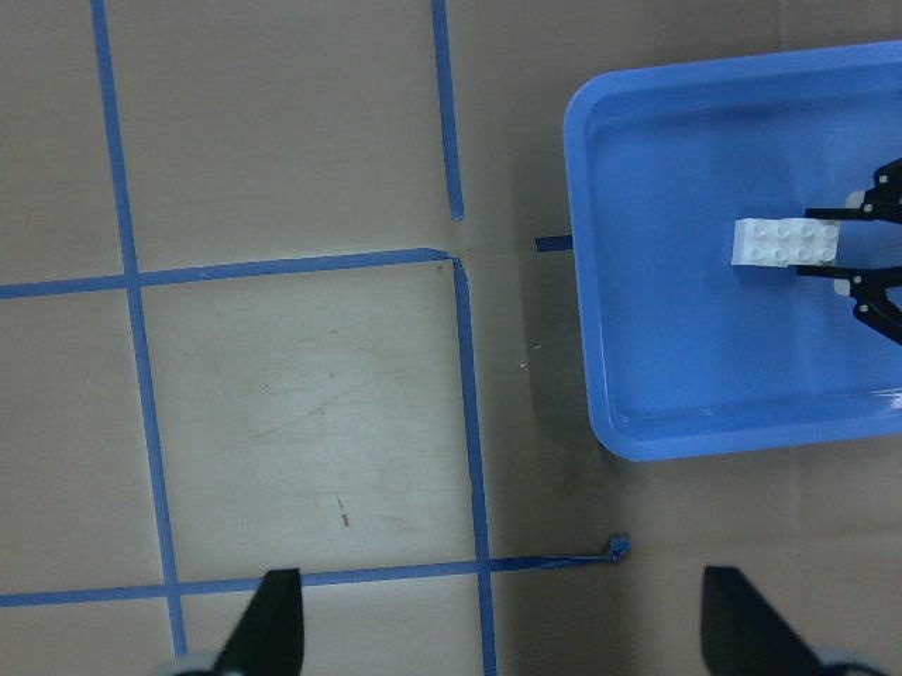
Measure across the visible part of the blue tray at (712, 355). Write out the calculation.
Actual size ≈ 26.1 cm
Edges: (730, 60), (765, 447)
Size in pixels = √((765 − 730)² + (447 − 60)²) = 389 px
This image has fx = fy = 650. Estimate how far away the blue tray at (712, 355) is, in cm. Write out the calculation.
Depth = focal length × actual size ÷ size in pixels = 650 × 26.1 ÷ 389 = 43.6 cm
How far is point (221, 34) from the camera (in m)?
0.462
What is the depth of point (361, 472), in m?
0.493
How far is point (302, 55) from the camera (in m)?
0.463
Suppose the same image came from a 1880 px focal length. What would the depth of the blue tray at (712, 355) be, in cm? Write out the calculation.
Depth = focal length × actual size ÷ size in pixels = 1880 × 26.1 ÷ 389 = 126.1 cm
